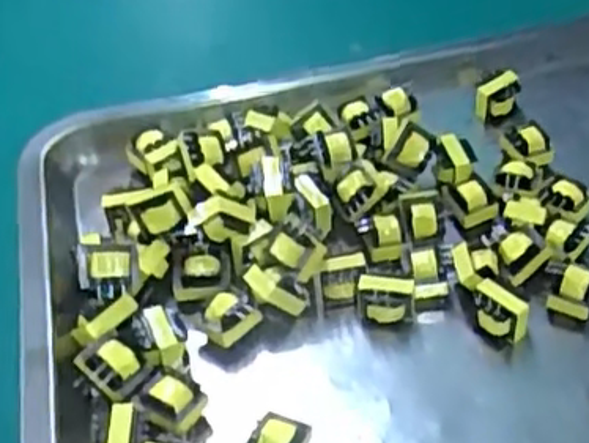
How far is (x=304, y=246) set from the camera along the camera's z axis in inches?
15.57

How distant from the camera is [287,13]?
974mm

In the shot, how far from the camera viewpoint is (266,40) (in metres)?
0.991

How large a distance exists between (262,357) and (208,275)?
0.044 meters

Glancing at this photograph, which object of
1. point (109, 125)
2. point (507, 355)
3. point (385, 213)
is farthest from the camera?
point (109, 125)

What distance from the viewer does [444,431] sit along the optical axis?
357mm

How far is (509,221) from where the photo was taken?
1.329 feet

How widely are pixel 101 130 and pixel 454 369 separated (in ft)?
0.771

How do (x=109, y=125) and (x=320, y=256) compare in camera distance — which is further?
(x=109, y=125)

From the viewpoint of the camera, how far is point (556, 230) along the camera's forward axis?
0.403 m

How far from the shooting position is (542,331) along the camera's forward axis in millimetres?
389

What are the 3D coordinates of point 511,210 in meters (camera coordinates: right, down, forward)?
(0.099, -0.005, 0.407)

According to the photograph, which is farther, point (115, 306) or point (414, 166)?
point (414, 166)

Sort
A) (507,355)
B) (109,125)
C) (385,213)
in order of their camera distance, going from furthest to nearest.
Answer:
1. (109,125)
2. (385,213)
3. (507,355)

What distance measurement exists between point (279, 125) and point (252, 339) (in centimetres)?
11.7

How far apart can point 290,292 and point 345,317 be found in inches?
1.21

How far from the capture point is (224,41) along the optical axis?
920mm

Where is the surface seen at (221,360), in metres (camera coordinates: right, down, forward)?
(-0.033, 0.063, 0.409)

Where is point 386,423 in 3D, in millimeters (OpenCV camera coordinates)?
(37, 82, 361)

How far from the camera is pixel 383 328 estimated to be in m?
0.401

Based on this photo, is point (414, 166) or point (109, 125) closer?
point (414, 166)

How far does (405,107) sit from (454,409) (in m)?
0.174
